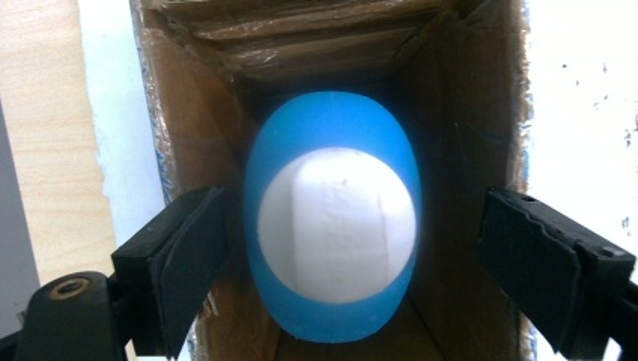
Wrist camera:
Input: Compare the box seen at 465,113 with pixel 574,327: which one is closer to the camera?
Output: pixel 574,327
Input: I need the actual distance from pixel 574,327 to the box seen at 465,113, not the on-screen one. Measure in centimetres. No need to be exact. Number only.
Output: 7
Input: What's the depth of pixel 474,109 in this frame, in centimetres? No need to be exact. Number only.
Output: 11
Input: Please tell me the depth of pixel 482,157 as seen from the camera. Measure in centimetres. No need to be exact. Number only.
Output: 11
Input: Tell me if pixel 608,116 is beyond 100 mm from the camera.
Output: Yes.
